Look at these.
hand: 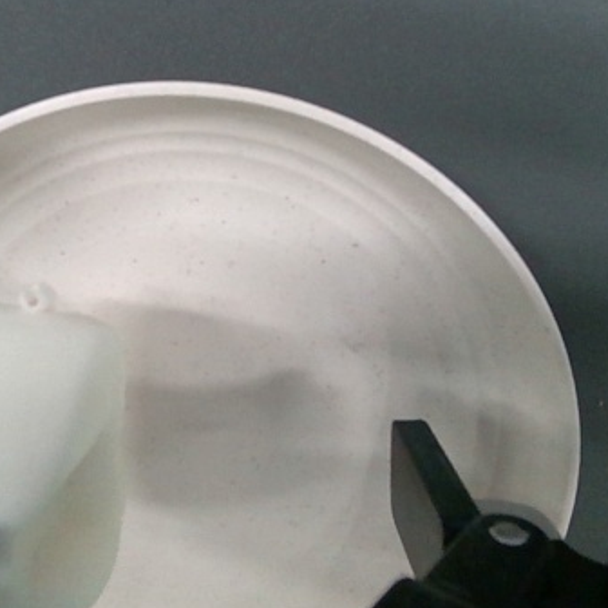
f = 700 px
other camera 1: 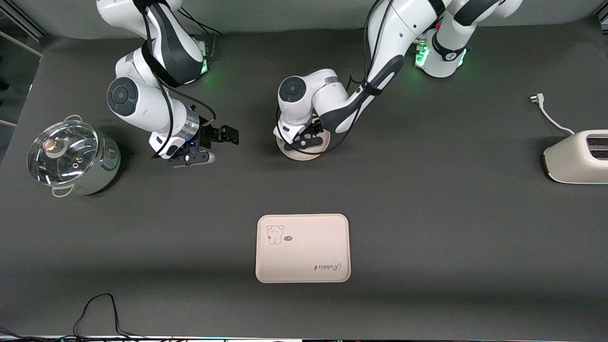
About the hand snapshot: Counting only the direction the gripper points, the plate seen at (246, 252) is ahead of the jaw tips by 2.3cm.
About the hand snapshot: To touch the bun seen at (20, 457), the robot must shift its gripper 2.9cm left, 1.9cm up and 3.4cm back.
